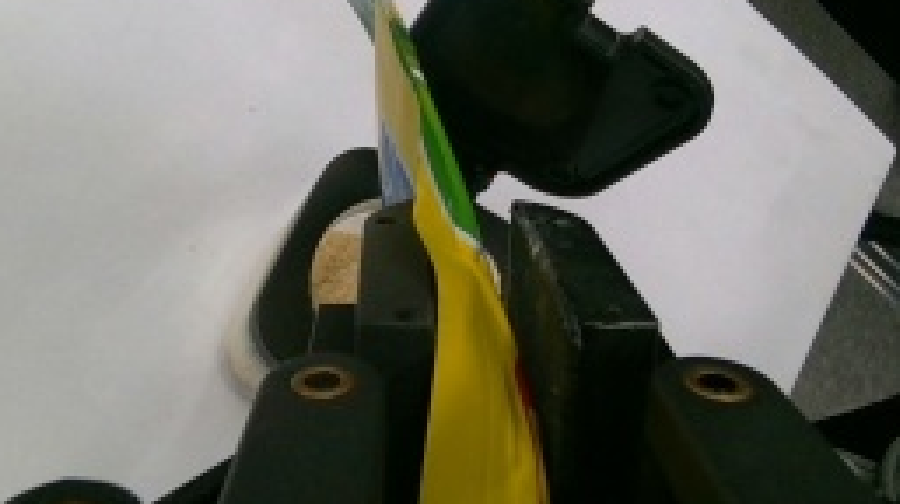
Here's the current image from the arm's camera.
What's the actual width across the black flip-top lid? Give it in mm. 72mm, roughly.
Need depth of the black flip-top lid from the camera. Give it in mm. That's 197mm.
